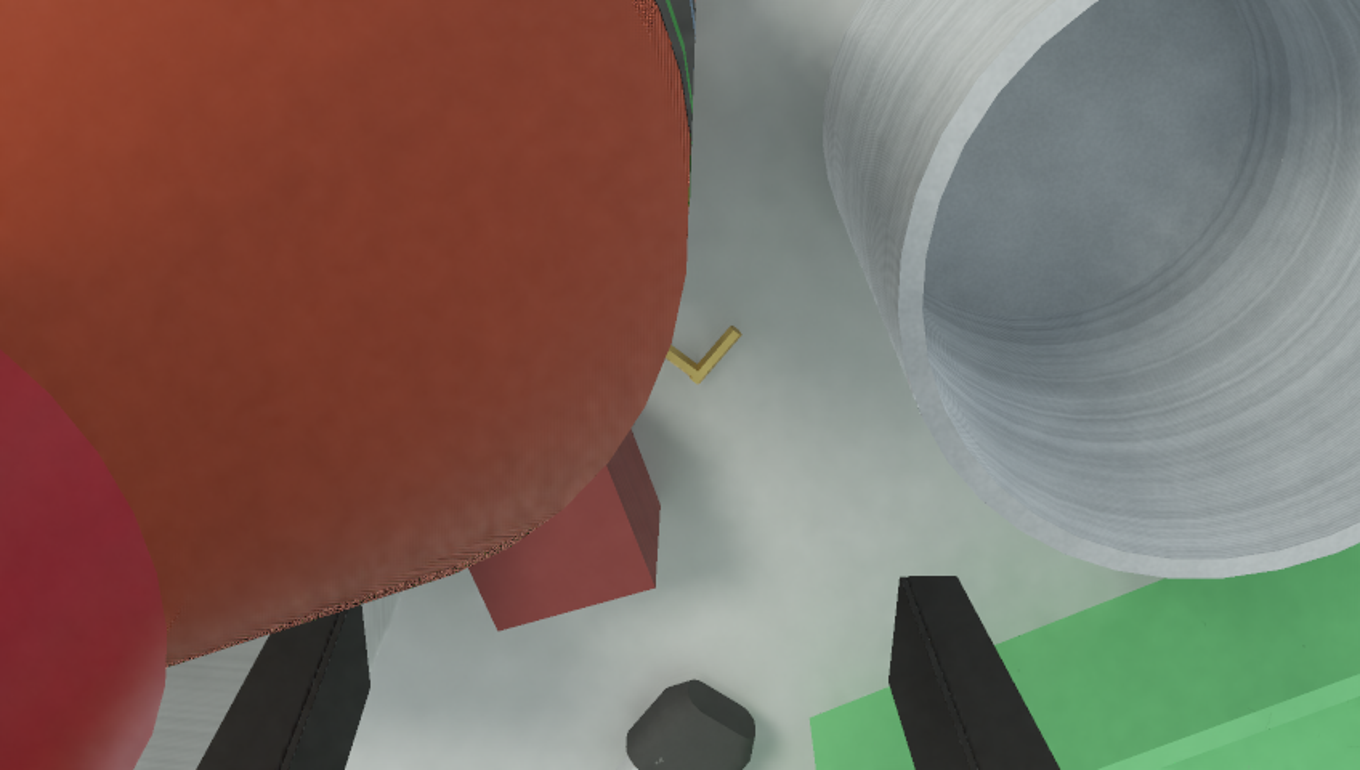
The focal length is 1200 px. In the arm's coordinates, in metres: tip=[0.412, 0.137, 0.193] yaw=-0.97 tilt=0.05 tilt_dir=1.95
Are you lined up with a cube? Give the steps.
Cube: pixel (579, 549)
Spot straight below the gripper: (660, 315)
Offset right in the picture ≈ -0.014 m
Offset up in the picture ≈ -0.036 m
Picture right, in the arm's axes = (cos(yaw), sin(yaw)) = (cos(-0.97), sin(-0.97)) = (0.565, -0.825)
Picture up, in the arm's axes = (-sin(yaw), cos(yaw)) = (0.825, 0.565)
Move = offset right · picture right + offset up · picture up = -0.014 · (0.565, -0.825) + (-0.036) · (0.825, 0.565) = (-0.038, -0.009) m
New position = tip + move = (0.412, 0.137) + (-0.038, -0.009) = (0.374, 0.128) m
Distance to move = √((-0.038)² + (-0.009)²) = 0.039 m
Lined up (within 0.02 m)? 0.039 ≥ 0.02, so no
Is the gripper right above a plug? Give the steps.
Plug: pixel (690, 732)
Spot straight below the gripper: (660, 315)
Offset right in the picture ≈ 0.009 m
Offset up in the picture ≈ -0.097 m
Picture right, in the arm's axes = (cos(yaw), sin(yaw)) = (cos(-0.97), sin(-0.97)) = (0.565, -0.825)
Picture up, in the arm's axes = (-sin(yaw), cos(yaw)) = (0.825, 0.565)
Move = offset right · picture right + offset up · picture up = 0.009 · (0.565, -0.825) + (-0.097) · (0.825, 0.565) = (-0.075, -0.062) m
New position = tip + move = (0.412, 0.137) + (-0.075, -0.062) = (0.337, 0.075) m
Distance to move = √((-0.075)² + (-0.062)²) = 0.097 m
Lined up (within 0.02 m)? 0.097 ≥ 0.02, so no
